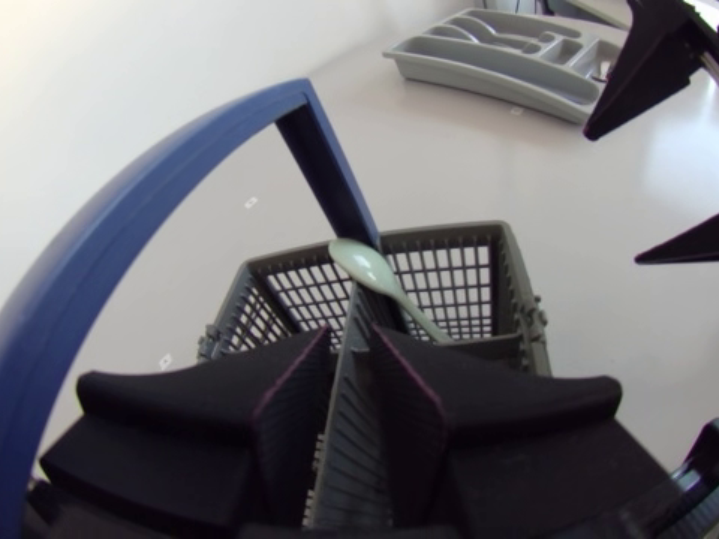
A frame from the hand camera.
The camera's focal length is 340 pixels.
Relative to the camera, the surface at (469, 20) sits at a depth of 19.7 inches.
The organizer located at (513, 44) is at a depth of 18.5 inches.
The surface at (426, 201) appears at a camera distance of 13.2 inches.
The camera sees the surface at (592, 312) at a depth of 8.5 inches.
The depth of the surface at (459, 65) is 15.3 inches.
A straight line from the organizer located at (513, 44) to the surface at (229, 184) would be 21.9 inches long.
